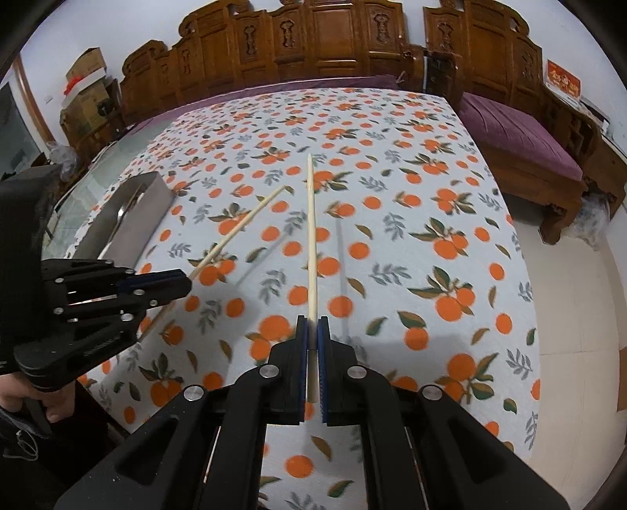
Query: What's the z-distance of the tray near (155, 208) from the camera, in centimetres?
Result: 29.9 centimetres, roughly.
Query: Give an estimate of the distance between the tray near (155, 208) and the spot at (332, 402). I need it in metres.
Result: Approximately 0.357 metres.
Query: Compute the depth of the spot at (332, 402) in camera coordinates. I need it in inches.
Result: It's about 2.7 inches away.
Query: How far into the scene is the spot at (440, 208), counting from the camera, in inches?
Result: The spot at (440, 208) sits about 10.0 inches away.
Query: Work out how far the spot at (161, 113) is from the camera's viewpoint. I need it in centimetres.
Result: The depth is 125.4 centimetres.
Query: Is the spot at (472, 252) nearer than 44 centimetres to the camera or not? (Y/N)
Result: Y
